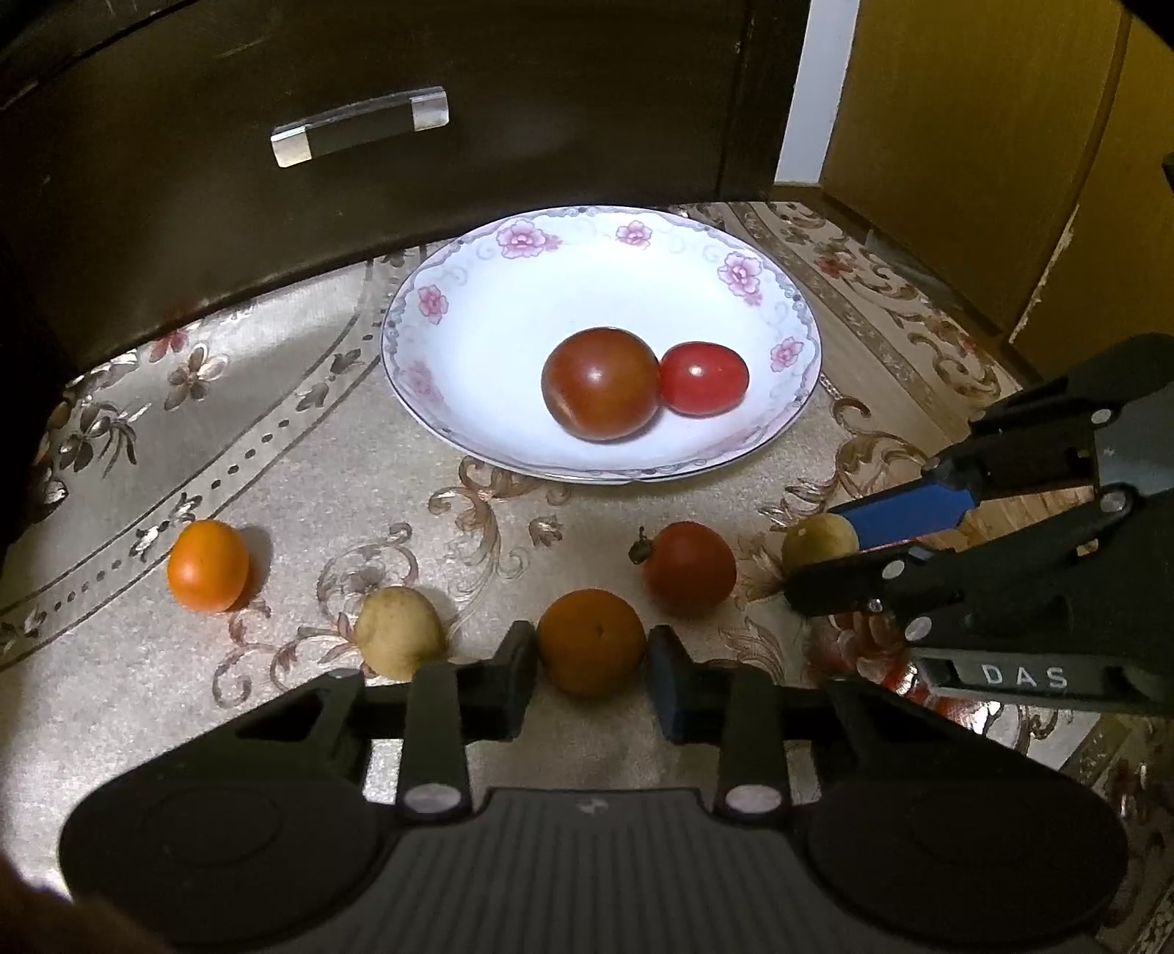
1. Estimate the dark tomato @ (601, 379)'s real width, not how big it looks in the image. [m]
The dark tomato @ (601, 379) is approximately 0.040 meters in width.
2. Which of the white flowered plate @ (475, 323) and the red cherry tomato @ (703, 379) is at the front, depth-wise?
Looking at the white flowered plate @ (475, 323) and the red cherry tomato @ (703, 379), what sits nearer the lens is the red cherry tomato.
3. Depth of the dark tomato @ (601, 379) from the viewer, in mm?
Measured from the camera, the dark tomato @ (601, 379) is 178 millimeters away.
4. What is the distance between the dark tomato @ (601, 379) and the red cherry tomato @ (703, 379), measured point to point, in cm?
The red cherry tomato @ (703, 379) lies at a distance from the dark tomato @ (601, 379) of about 4.2 centimeters.
